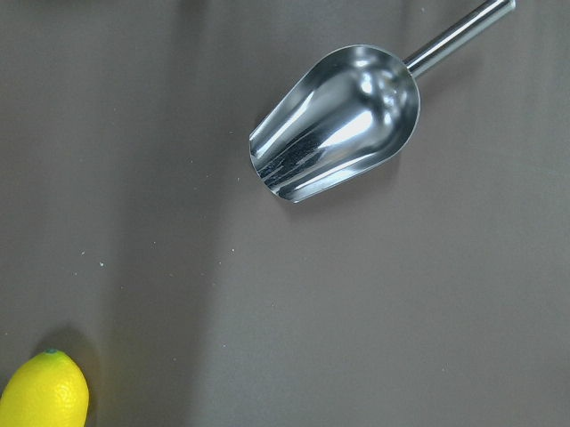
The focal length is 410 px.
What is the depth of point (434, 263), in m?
0.373
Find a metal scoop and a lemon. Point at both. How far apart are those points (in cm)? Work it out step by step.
Metal scoop: pixel (349, 115), depth ≈ 34.4 cm
Lemon: pixel (46, 393), depth ≈ 32.2 cm
Gap across the image ≈ 32.9 cm
Depth gap = 34.4 - 32.2 = 2.2 cm
Total distance = sqrt(gap across the image^2 + depth gap^2) = sqrt(32.9^2 + 2.2^2) = 33.0 cm
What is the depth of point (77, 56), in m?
0.367
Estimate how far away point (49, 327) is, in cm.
36.9
